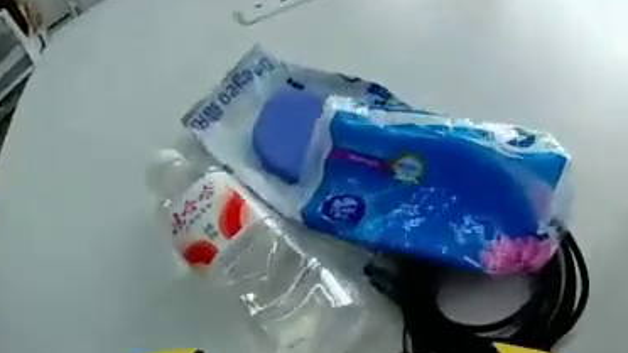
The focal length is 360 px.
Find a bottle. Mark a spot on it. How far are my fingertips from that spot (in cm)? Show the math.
Where the fingertips would meet: at (337, 333), depth ≈ 12.4 cm
Bottle: at (306, 309), depth ≈ 15.5 cm
Forward = object depth − fingertip depth = 15.5 − 12.4 = 3.1 cm
Right of the fingertips ≈ -1.5 cm
Down from the fingertips ≈ 0.1 cm
Straight-line distance = √(forward² + right² + down²) = √(3.1² + (-1.5)² + 0.1²) = 3.4 cm
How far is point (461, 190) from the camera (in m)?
0.183
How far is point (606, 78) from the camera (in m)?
0.270
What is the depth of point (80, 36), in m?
0.553
